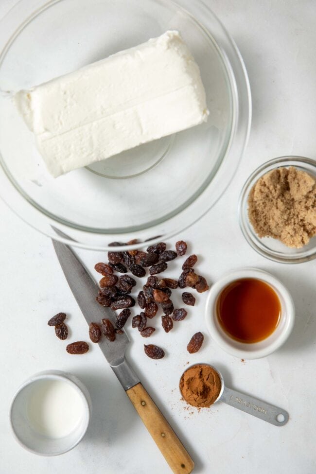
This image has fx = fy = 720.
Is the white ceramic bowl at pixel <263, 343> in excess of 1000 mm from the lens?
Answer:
No.
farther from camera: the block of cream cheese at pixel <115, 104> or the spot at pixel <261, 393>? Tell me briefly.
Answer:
The farther one is the spot at pixel <261, 393>.
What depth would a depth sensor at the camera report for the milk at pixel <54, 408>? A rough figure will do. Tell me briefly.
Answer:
499 mm.
